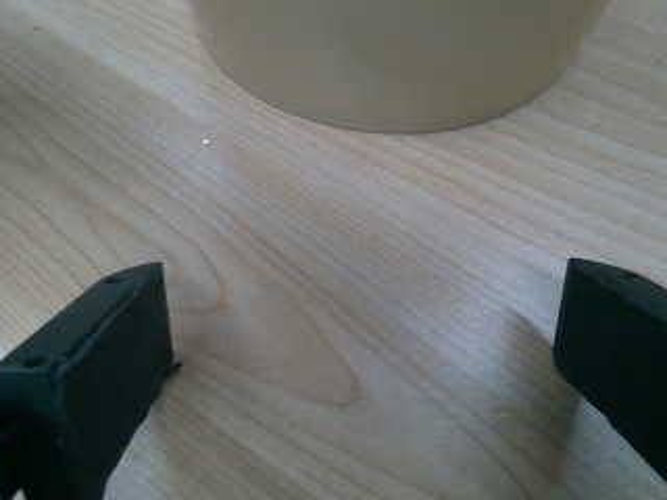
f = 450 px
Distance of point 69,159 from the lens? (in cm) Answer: 12 cm
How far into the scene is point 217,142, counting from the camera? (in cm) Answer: 13 cm
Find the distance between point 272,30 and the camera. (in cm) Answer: 11 cm
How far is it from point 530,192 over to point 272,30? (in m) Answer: 0.08 m
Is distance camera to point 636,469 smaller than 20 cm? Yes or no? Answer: yes
